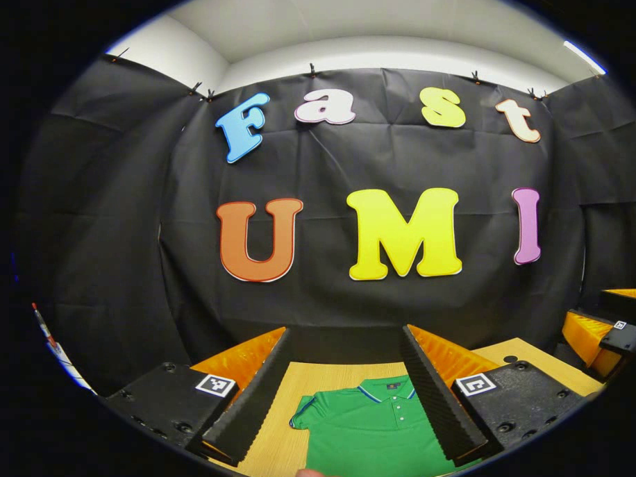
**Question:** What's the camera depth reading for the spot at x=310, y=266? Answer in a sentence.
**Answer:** The spot at x=310, y=266 lies at roughly 62.0 cm from the camera.

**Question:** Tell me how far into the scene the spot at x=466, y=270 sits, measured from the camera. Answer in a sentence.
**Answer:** The spot at x=466, y=270 sits 54.6 cm from the camera.

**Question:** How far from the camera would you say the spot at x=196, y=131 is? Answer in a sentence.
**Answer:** The spot at x=196, y=131 has a depth from the camera of 73.4 cm.

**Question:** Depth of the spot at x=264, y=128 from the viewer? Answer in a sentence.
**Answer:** The camera is separated from the spot at x=264, y=128 by 71.0 cm.

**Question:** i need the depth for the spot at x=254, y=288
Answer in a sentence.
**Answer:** From the viewpoint of this photo, the spot at x=254, y=288 is 64.4 cm away.

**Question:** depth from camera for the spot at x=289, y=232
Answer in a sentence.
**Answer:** The camera is separated from the spot at x=289, y=232 by 64.0 cm.

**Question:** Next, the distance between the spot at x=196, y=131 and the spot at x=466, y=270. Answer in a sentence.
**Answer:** Measured in 3D, the distance from the spot at x=196, y=131 to the spot at x=466, y=270 is 117.0 cm.

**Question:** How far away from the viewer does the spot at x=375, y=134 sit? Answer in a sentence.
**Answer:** From the look of it, the spot at x=375, y=134 is 63.6 cm from the camera.

